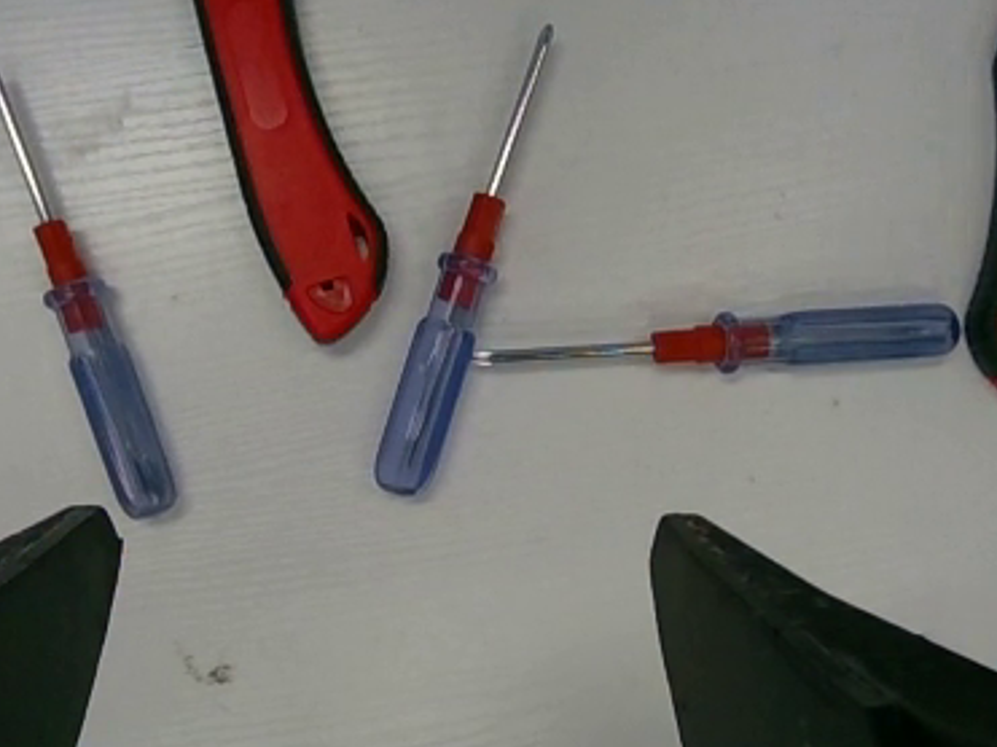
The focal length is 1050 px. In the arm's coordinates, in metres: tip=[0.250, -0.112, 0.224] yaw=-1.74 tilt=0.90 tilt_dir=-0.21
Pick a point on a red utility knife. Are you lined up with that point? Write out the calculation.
Red utility knife: at (318, 229)
Spot straight below the gripper: (375, 475)
Offset right in the picture ≈ -0.020 m
Offset up in the picture ≈ 0.079 m
Picture right, in the arm's axes = (cos(yaw), sin(yaw)) = (cos(-1.74), sin(-1.74)) = (-0.168, -0.986)
Picture up, in the arm's axes = (-sin(yaw), cos(yaw)) = (0.986, -0.168)
Move = offset right × picture right + offset up × picture up = -0.020 × (-0.168, -0.986) + 0.079 × (0.986, -0.168) = (0.081, 0.006) m
New position = tip + move = (0.250, -0.112) + (0.081, 0.006) = (0.331, -0.106) m
Length of the move = √(0.081² + 0.006²) = 0.081 m
Lined up (within 0.02 m)? 0.081 ≥ 0.02, so no
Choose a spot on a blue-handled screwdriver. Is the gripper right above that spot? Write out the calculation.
Blue-handled screwdriver: at (439, 358)
Spot straight below the gripper: (375, 475)
Offset right in the picture ≈ 0.020 m
Offset up in the picture ≈ 0.038 m
Picture right, in the arm's axes = (cos(yaw), sin(yaw)) = (cos(-1.74), sin(-1.74)) = (-0.168, -0.986)
Picture up, in the arm's axes = (-sin(yaw), cos(yaw)) = (0.986, -0.168)
Move = offset right × picture right + offset up × picture up = 0.020 × (-0.168, -0.986) + 0.038 × (0.986, -0.168) = (0.034, -0.026) m
New position = tip + move = (0.250, -0.112) + (0.034, -0.026) = (0.284, -0.138) m
Length of the move = √(0.034² + (-0.026)²) = 0.043 m
Lined up (within 0.02 m)? 0.043 ≥ 0.02, so no
